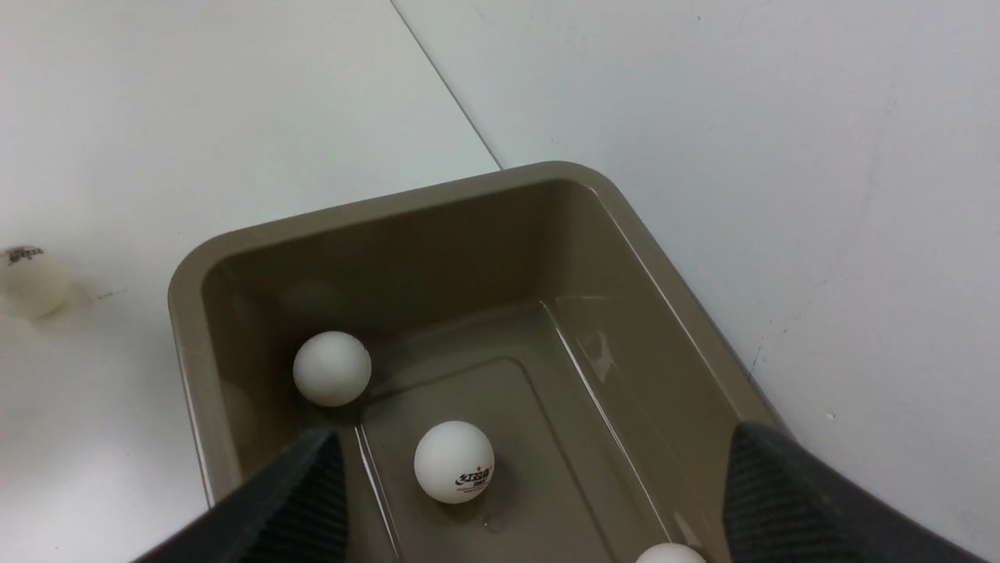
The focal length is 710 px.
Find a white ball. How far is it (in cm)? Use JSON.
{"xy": [453, 458], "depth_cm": 33.0}
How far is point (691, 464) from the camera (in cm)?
35.0
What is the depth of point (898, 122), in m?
0.229
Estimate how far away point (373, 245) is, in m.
0.353
